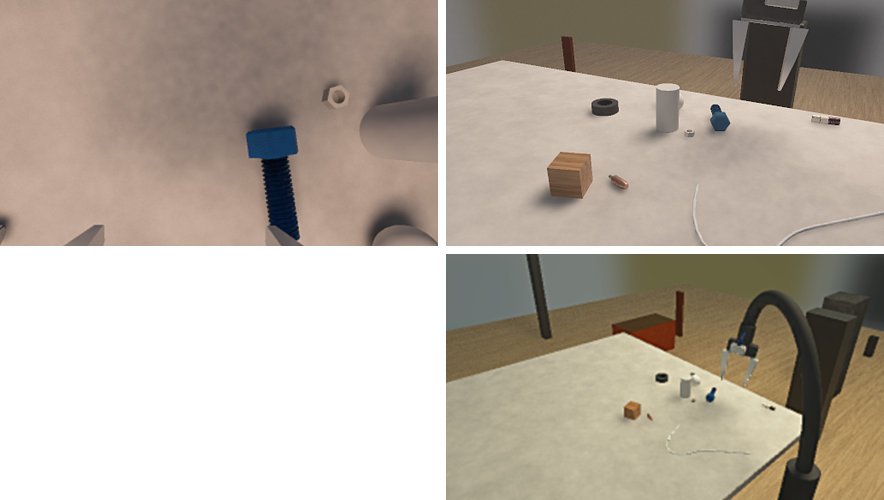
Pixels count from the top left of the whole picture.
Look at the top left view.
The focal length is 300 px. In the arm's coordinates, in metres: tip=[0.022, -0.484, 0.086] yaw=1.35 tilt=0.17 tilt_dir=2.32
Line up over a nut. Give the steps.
Nut: pixel (340, 95)
Going straight down, the gripper lands at: (175, 203)
Offset right in the image ≈ 0.124 m
Offset up in the image ≈ 0.080 m
Image right, in the arm's axes = (cos(yaw), sin(yaw)) = (cos(1.35), sin(1.35)) = (0.219, 0.976)
Image up, in the arm's axes = (-sin(yaw), cos(yaw)) = (-0.976, 0.219)
Move = offset right × image right + offset up × image up = 0.124 × (0.219, 0.976) + 0.080 × (-0.976, 0.219) = (-0.051, 0.139) m
Goal = tip + move = (0.022, -0.484) + (-0.051, 0.139) = (-0.029, -0.345) m
Length of the move = √((-0.051)² + 0.139²) = 0.148 m
Lined up already (within 0.02 m)? 0.148 ≥ 0.02, so no
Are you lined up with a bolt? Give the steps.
Bolt: pixel (276, 174)
Going straight down, the gripper lands at: (175, 203)
Offset right in the image ≈ 0.066 m
Offset up in the image ≈ 0.023 m
Image right, in the arm's axes = (cos(yaw), sin(yaw)) = (cos(1.35), sin(1.35)) = (0.219, 0.976)
Image up, in the arm's axes = (-sin(yaw), cos(yaw)) = (-0.976, 0.219)
Move = offset right × image right + offset up × image up = 0.066 × (0.219, 0.976) + 0.023 × (-0.976, 0.219) = (-0.008, 0.069) m
Goal = tip + move = (0.022, -0.484) + (-0.008, 0.069) = (0.014, -0.415) m
Length of the move = √((-0.008)² + 0.069²) = 0.069 m
Lined up (within 0.02 m)? 0.069 ≥ 0.02, so no
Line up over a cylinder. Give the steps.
Cylinder: pixel (402, 130)
Going straight down, the gripper lands at: (175, 203)
Offset right in the image ≈ 0.141 m
Offset up in the image ≈ 0.052 m
Image right, in the arm's axes = (cos(yaw), sin(yaw)) = (cos(1.35), sin(1.35)) = (0.219, 0.976)
Image up, in the arm's axes = (-sin(yaw), cos(yaw)) = (-0.976, 0.219)
Move = offset right × image right + offset up × image up = 0.141 × (0.219, 0.976) + 0.052 × (-0.976, 0.219) = (-0.020, 0.149) m
Goal = tip + move = (0.022, -0.484) + (-0.020, 0.149) = (0.002, -0.335) m
Length of the move = √((-0.020)² + 0.149²) = 0.150 m
Lined up already (within 0.02 m)? 0.150 ≥ 0.02, so no
